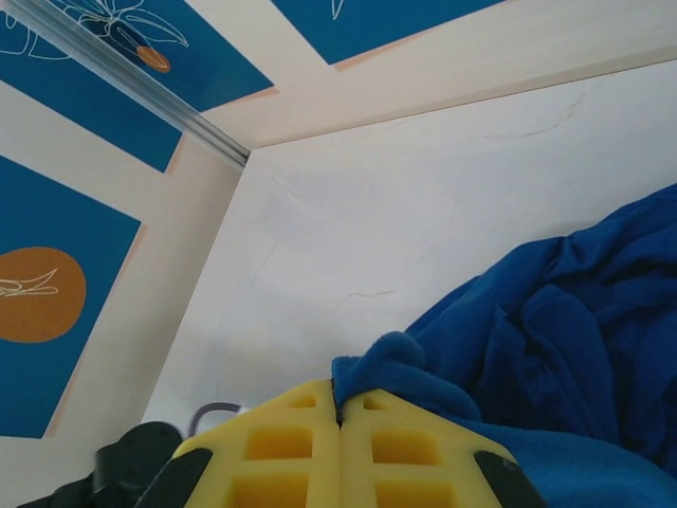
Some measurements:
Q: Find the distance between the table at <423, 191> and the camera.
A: 557 millimeters.
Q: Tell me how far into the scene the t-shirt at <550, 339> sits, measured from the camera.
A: 328 millimeters.
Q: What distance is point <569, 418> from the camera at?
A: 298 millimeters.
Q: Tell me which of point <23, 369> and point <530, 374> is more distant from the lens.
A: Point <23, 369>.
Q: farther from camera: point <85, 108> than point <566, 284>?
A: Yes.
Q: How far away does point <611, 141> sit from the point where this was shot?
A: 424 millimeters.
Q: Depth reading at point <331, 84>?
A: 633 millimeters.
